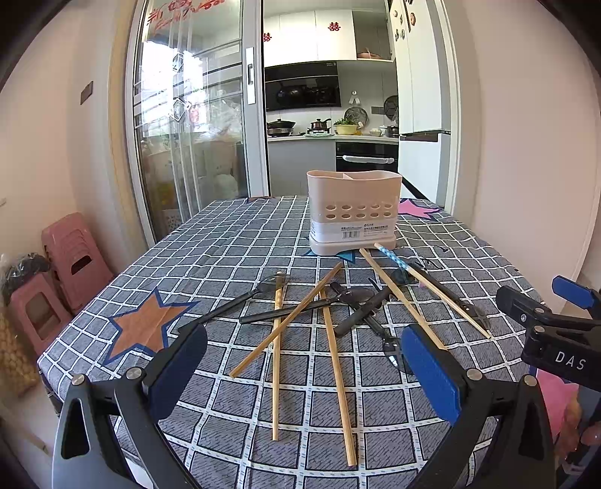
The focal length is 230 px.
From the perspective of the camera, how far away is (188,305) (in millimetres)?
280

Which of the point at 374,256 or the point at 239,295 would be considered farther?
the point at 374,256

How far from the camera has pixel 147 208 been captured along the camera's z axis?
94.1 cm

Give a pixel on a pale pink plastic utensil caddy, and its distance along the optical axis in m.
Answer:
[353,211], 0.355 m

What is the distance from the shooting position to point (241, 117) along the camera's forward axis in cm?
66.5

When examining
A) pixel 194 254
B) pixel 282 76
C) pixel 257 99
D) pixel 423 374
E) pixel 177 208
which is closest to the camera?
pixel 423 374

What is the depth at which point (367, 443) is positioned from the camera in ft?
0.418

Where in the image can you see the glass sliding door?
(195, 124)

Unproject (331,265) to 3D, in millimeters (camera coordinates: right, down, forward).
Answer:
(44, 12, 360)

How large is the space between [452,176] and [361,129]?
199.0cm

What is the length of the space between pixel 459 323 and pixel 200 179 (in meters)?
0.929

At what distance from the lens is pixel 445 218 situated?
0.536m

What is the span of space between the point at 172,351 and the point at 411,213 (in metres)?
0.625

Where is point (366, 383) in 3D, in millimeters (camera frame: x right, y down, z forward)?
(55, 111, 177)

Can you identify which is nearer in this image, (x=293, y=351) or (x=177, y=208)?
(x=293, y=351)

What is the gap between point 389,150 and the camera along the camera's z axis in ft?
6.027

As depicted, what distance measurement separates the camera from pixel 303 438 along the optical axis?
13.6 centimetres

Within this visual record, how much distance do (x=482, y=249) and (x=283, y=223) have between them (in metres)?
0.445

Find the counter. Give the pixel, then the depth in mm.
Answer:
(233, 241), 451 mm

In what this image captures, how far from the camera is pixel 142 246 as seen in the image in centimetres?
102.4
